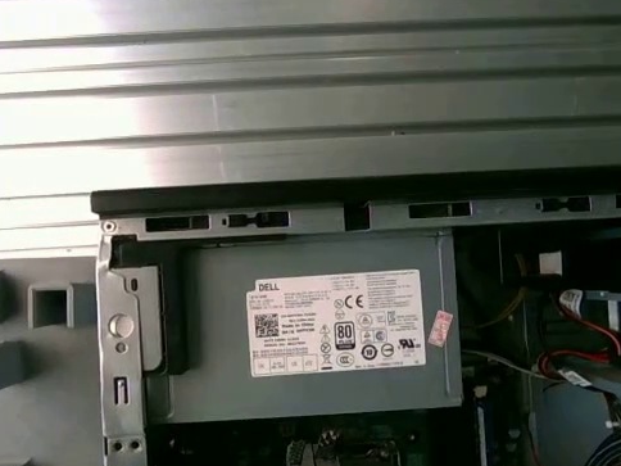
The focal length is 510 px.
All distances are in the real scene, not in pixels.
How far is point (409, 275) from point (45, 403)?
0.289m

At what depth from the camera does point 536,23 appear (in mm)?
414

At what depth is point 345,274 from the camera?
22.6 cm

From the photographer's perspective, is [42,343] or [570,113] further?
[570,113]

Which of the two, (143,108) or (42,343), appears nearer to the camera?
(42,343)

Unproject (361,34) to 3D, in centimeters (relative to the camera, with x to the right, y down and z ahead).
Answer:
(3.8, -15.2, 40.3)

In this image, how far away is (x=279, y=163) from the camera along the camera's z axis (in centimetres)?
38.8

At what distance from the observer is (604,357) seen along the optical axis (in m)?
0.309

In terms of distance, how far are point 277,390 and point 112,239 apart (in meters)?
0.096

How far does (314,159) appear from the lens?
390mm

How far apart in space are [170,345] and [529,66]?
35.2cm

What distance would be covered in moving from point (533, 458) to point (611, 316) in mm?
125

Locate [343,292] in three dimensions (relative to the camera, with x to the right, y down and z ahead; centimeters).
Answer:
(1.4, 2.6, 22.5)

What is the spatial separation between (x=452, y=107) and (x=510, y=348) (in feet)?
0.612

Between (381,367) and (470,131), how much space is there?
0.242 metres

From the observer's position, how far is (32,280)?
0.362 meters

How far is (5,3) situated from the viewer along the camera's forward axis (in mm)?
385

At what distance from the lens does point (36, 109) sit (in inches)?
14.92

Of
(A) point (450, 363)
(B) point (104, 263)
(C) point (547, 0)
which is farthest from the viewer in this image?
(C) point (547, 0)

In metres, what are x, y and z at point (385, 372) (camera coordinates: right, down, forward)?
(0.033, 0.062, 0.223)

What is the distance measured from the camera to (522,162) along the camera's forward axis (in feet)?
1.317

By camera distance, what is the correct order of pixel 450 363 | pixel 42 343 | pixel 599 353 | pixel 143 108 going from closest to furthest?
pixel 450 363
pixel 599 353
pixel 42 343
pixel 143 108

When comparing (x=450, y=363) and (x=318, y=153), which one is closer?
(x=450, y=363)
